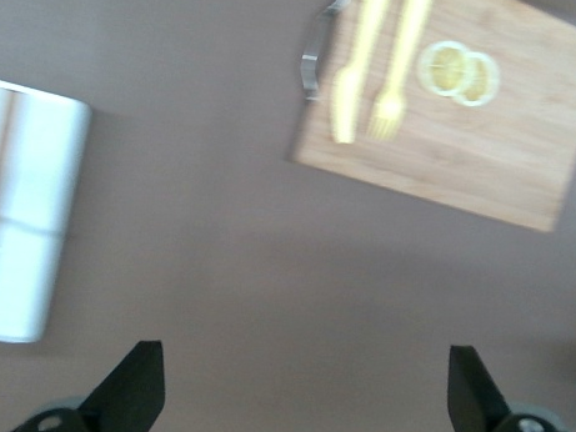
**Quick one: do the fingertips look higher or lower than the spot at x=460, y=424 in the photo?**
Higher

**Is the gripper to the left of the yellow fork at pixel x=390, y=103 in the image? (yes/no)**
Yes

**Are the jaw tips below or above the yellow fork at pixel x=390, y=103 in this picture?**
Below

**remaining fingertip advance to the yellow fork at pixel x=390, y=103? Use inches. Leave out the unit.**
14.2

